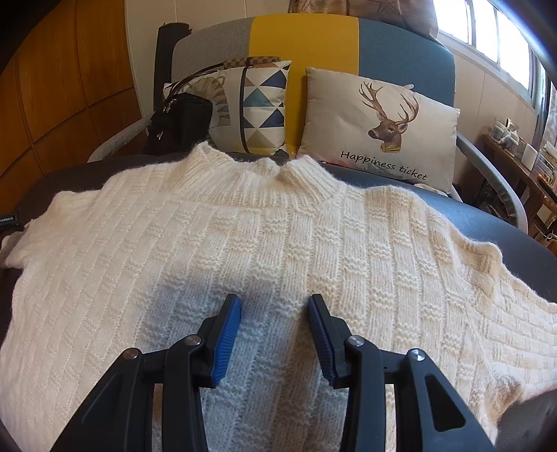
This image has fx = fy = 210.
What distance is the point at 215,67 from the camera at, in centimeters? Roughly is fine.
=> 54 cm
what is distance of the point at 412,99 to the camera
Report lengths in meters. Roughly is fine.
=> 0.42 m
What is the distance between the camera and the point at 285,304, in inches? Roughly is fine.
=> 5 in
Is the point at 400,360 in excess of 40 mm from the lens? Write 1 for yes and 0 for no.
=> 1
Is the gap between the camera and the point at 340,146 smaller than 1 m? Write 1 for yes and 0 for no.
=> 1
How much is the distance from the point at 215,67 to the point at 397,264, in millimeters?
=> 802 mm
